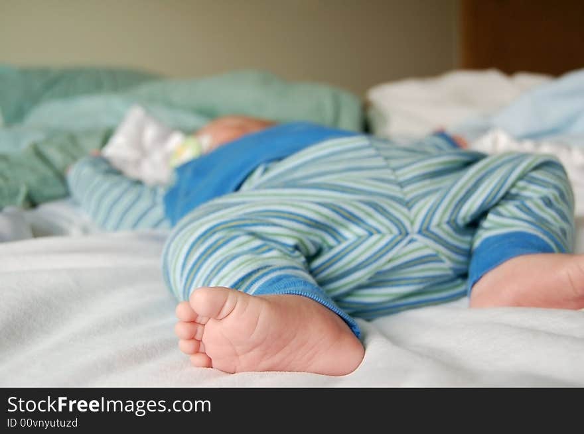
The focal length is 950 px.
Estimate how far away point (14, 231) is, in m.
0.723
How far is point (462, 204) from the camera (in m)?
0.627
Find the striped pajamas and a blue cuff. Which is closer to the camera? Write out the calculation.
Striped pajamas: pixel (373, 224), depth ≈ 61.0 cm
Blue cuff: pixel (305, 291), depth ≈ 51.1 cm
Compare the depths: 51.1 < 61.0
Closer: blue cuff
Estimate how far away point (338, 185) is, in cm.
63.5
